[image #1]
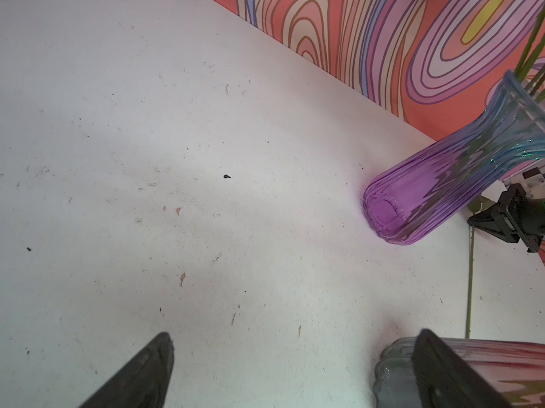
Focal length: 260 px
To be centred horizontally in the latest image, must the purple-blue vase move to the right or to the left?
left
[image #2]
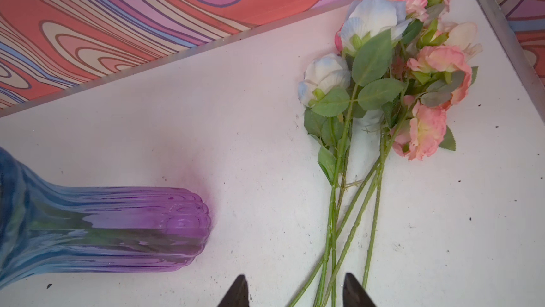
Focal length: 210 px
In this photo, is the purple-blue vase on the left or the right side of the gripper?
left
